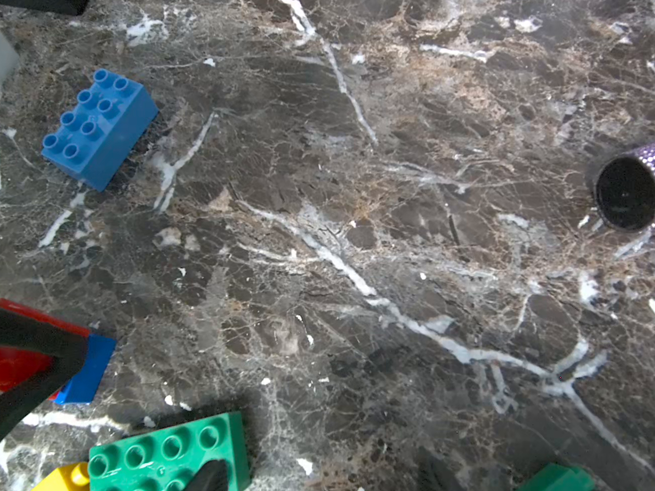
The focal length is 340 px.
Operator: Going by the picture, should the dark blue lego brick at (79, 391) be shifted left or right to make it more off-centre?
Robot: left
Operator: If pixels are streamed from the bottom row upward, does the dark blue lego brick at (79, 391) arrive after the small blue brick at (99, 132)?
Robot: no
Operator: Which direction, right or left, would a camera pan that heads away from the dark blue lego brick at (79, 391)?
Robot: right
